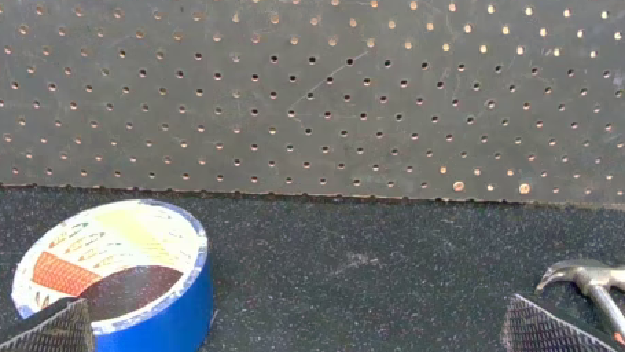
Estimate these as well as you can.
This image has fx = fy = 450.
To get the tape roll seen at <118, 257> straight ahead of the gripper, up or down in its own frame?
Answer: Move down.
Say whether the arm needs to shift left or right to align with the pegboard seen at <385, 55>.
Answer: Confirmed: right.
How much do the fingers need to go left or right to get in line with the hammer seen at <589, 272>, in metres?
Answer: Probably 0.175 m to the right.
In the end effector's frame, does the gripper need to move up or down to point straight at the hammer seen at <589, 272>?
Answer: It's down.
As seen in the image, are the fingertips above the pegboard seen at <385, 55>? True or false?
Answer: False.
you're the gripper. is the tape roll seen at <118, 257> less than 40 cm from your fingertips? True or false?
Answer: true
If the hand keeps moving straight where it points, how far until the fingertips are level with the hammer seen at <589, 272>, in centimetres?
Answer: Looks like 13.9 cm.
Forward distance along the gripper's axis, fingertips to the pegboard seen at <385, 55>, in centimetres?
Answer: Approximately 22.8 cm.
